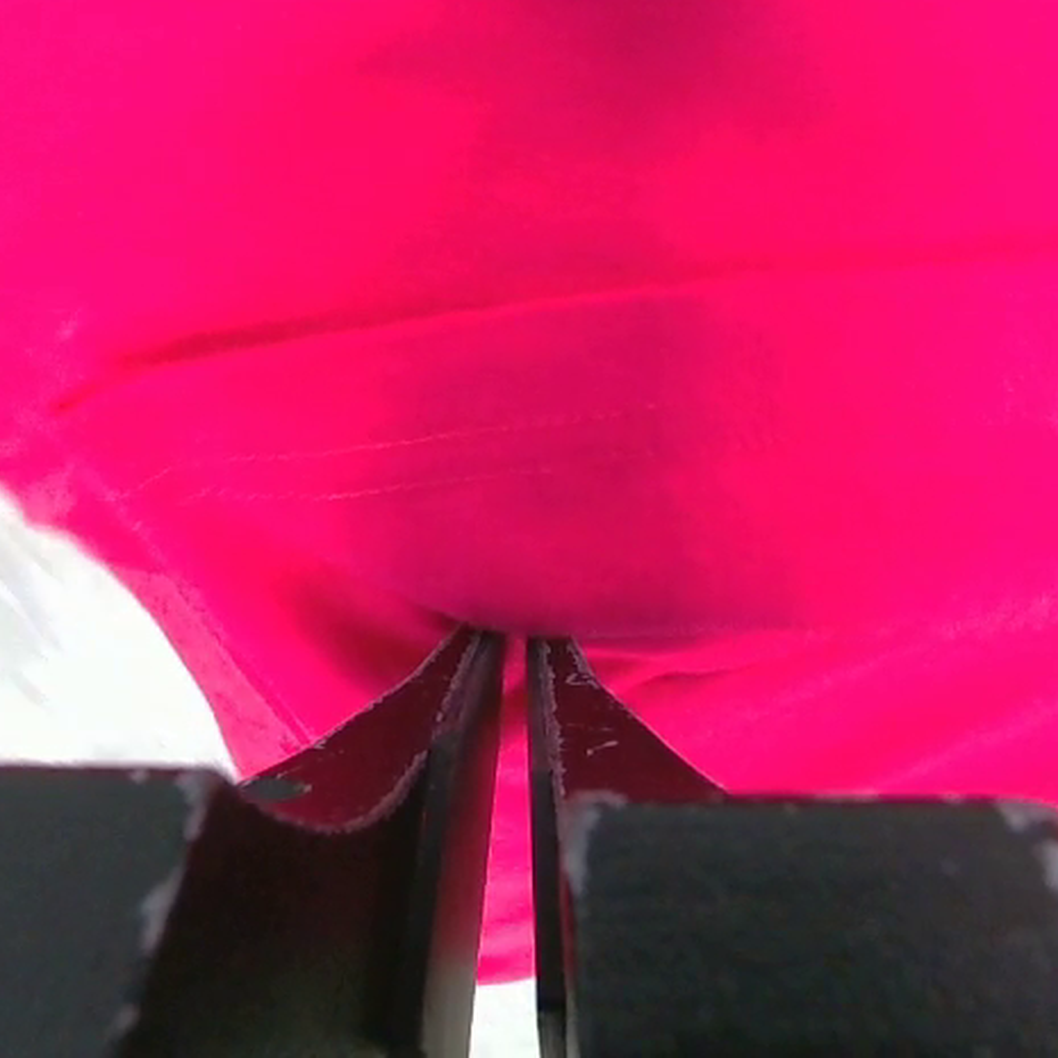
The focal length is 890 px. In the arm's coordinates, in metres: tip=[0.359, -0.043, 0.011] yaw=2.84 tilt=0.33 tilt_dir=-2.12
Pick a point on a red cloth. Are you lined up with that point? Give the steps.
Red cloth: pixel (774, 331)
Spot straight below the gripper: (512, 623)
Gap right in the picture ≈ 0.036 m
Gap up in the picture ≈ 0.051 m
Picture right, in the arm's axes = (cos(yaw), sin(yaw)) = (cos(2.84), sin(2.84)) = (-0.955, 0.297)
Picture up, in the arm's axes = (-sin(yaw), cos(yaw)) = (-0.297, -0.955)
Move = gap right × picture right + gap up × picture up = 0.036 × (-0.955, 0.297) + 0.051 × (-0.297, -0.955) = (-0.050, -0.038) m
New position = tip + move = (0.359, -0.043) + (-0.050, -0.038) = (0.309, -0.081) m
Distance to move = √((-0.050)² + (-0.038)²) = 0.063 m
Lined up (within 0.02 m)? 0.063 ≥ 0.02, so no
